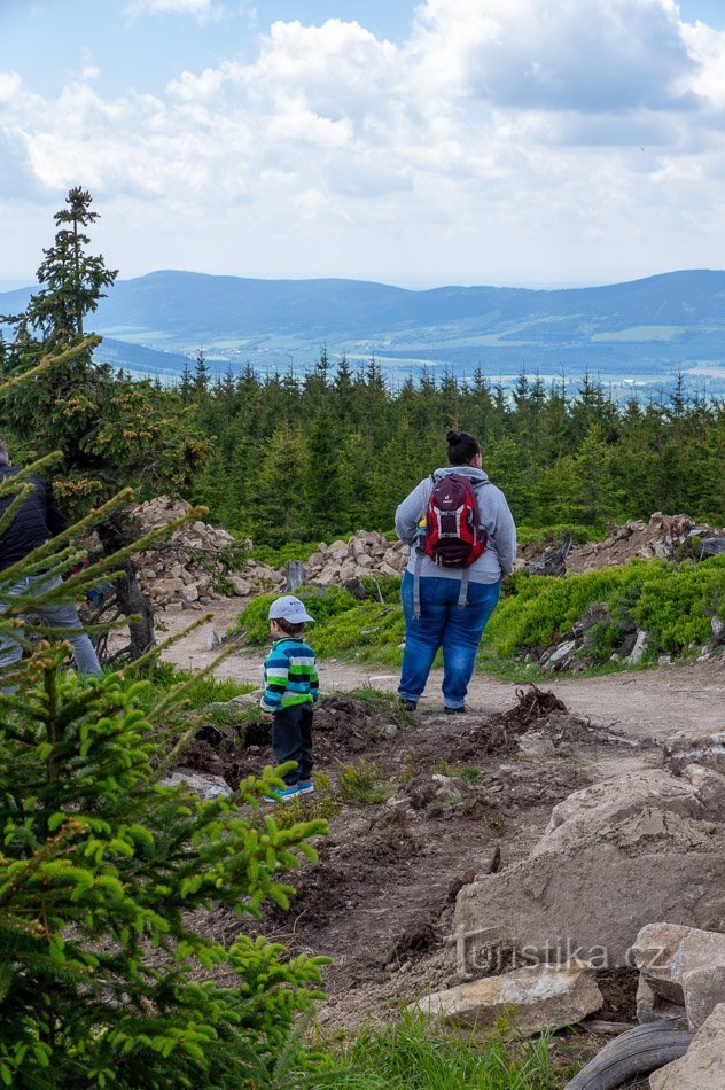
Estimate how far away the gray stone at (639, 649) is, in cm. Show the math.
Endpoints: (644, 631), (631, 665)
Actual span ≈ 40.0 cm
Apparent span = √((644 − 631)² + (665 − 631)²) = 36 px
Focal length ≈ 1100 px
Depth = focal length × actual span / apparent span = 1100 × 40.0 / 36 = 1222.2 cm
